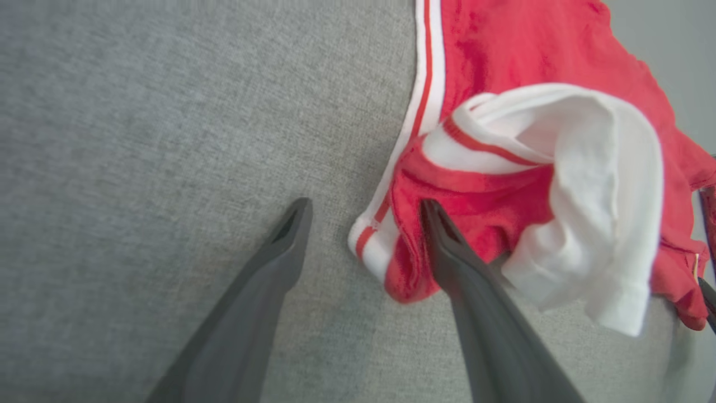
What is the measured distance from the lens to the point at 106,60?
7.3 cm

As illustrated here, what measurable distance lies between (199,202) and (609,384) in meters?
0.31

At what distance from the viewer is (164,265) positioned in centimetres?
7.8

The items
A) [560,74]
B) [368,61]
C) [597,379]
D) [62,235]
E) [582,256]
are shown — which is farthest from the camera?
[597,379]

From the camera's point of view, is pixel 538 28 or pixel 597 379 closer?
pixel 538 28

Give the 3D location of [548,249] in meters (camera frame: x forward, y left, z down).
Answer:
(0.095, -0.067, 0.020)

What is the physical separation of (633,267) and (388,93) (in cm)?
10.4

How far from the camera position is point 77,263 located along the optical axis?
68 mm

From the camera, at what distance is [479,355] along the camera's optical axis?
0.201 feet

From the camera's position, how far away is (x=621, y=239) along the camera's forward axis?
8.3 cm

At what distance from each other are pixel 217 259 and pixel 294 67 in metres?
0.07

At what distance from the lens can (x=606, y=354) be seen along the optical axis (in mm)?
197

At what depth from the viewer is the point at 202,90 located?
0.08 m

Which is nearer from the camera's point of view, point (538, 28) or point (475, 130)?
point (475, 130)

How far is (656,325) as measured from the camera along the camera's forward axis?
246 mm

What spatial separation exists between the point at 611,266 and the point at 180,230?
135 mm

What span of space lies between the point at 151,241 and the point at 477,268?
9.1cm

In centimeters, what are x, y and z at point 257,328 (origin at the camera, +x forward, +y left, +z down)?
(6.5, 2.5, 3.3)

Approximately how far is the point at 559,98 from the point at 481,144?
0.03 metres

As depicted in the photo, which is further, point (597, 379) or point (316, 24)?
point (597, 379)

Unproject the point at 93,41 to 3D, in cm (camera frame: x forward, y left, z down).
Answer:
(7.2, 7.5, -4.3)

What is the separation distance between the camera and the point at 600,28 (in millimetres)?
210

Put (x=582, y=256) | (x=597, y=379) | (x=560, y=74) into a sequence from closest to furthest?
(x=582, y=256)
(x=560, y=74)
(x=597, y=379)
